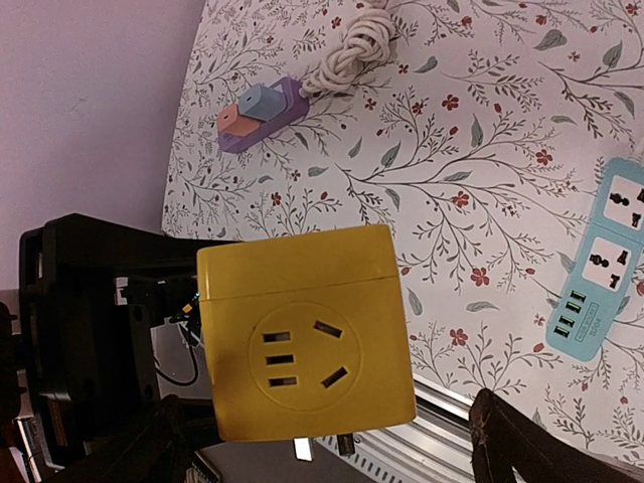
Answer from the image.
Input: Estimate the real-world distance between the point at (x=380, y=327) and the point at (x=404, y=196). Give it in meters.
Output: 0.267
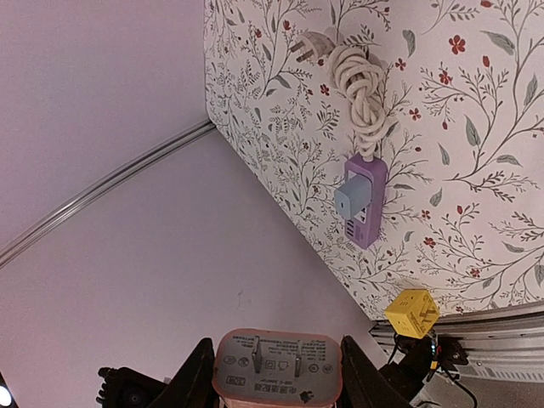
Input: Estimate the real-world distance between the point at (x=252, y=152) and the point at (x=177, y=144). Give it in meters.
Output: 0.257
